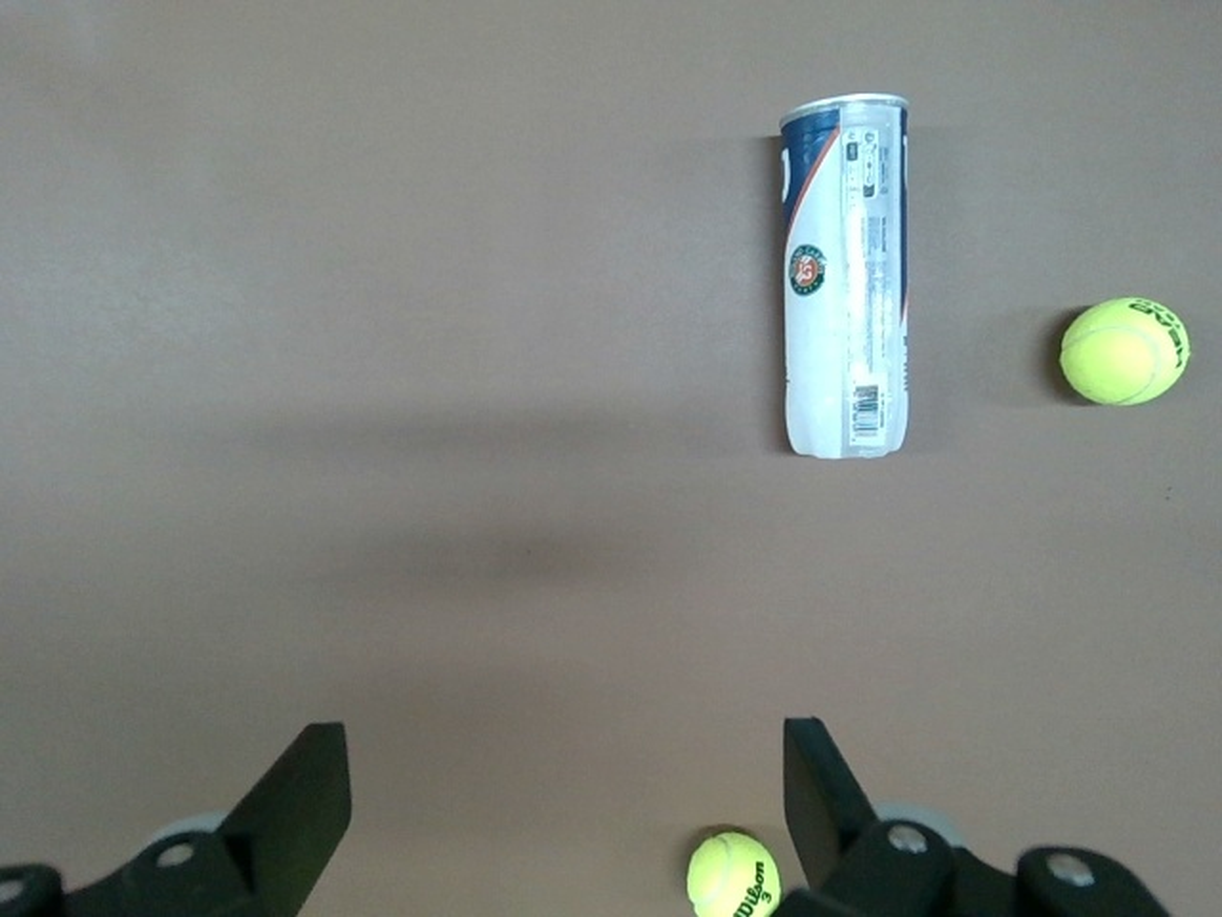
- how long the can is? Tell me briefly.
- 208 millimetres.
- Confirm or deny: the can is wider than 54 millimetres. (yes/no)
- yes
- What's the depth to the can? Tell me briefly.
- 419 millimetres.
